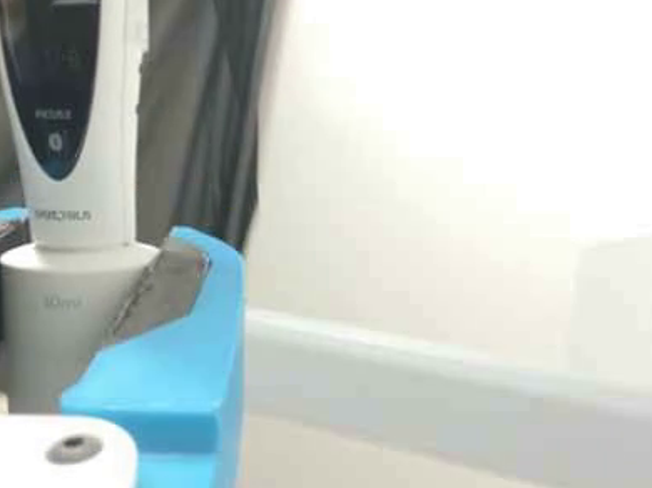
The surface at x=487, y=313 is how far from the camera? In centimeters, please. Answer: 104.5 cm
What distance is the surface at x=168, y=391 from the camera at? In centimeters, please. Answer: 8.0 cm
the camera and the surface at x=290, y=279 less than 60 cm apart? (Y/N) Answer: N
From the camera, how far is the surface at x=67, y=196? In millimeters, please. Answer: 117 mm
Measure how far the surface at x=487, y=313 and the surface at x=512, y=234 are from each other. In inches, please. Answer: 4.6 in
